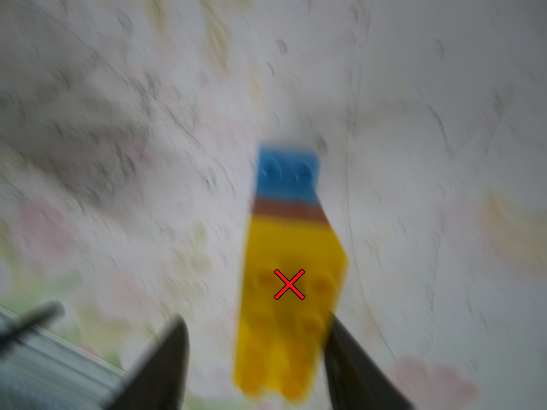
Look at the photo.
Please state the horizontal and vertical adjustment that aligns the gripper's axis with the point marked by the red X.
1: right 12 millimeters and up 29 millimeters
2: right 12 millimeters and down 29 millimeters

1

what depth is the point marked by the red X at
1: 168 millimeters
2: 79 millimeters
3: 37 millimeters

2

